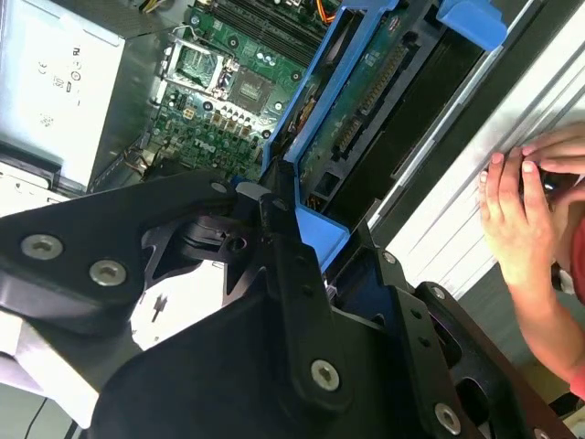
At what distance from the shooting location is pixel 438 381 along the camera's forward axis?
7.4 cm

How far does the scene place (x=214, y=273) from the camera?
1.860ft

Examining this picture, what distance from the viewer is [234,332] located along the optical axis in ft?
0.236

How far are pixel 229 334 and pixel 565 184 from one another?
510 mm

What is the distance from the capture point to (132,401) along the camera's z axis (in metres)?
0.053

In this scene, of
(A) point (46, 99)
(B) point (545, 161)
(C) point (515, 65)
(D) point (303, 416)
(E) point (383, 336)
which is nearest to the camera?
(D) point (303, 416)

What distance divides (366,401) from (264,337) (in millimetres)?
23

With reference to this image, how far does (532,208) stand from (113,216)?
49.1cm

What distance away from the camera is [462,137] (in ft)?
0.904

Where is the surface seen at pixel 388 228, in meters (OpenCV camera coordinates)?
(0.086, 0.009, 0.317)

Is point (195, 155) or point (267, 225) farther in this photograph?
point (195, 155)

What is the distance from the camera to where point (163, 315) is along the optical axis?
1.883 feet

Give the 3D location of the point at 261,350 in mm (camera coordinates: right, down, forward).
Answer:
(-6, 26, 71)

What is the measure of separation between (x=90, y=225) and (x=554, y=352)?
762 mm

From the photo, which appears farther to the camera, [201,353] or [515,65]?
[515,65]

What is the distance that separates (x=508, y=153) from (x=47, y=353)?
53.3 centimetres

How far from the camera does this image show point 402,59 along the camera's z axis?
0.109m

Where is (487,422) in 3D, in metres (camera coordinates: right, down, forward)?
(0.047, 0.049, 0.086)

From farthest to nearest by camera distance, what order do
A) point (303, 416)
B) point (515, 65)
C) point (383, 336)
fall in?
1. point (515, 65)
2. point (383, 336)
3. point (303, 416)

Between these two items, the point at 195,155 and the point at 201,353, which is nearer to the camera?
the point at 201,353

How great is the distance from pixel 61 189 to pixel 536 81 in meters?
0.518

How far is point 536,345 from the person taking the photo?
0.618 meters

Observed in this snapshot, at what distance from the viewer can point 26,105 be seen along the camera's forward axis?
0.899 ft
